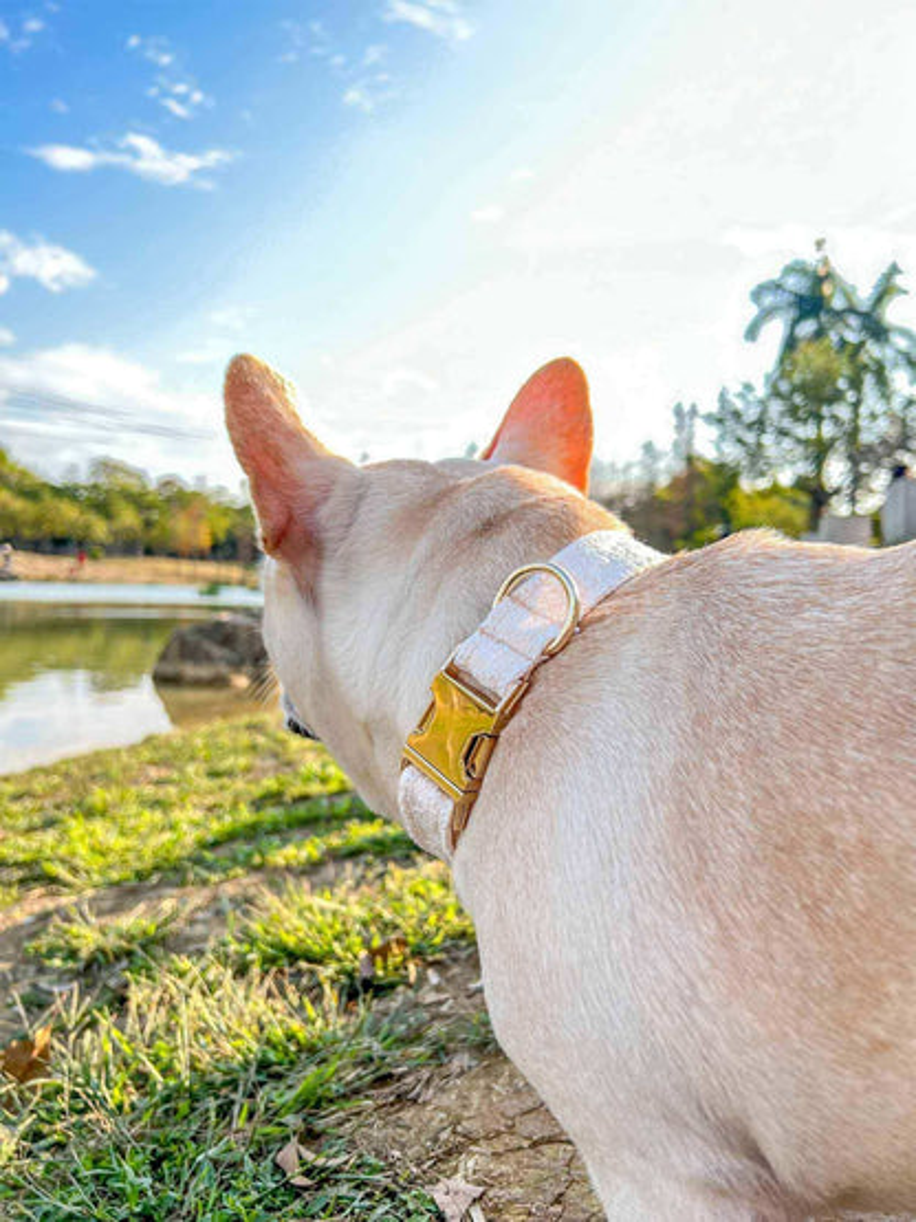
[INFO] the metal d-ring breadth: 0.030 meters
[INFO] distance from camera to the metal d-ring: 0.405 meters
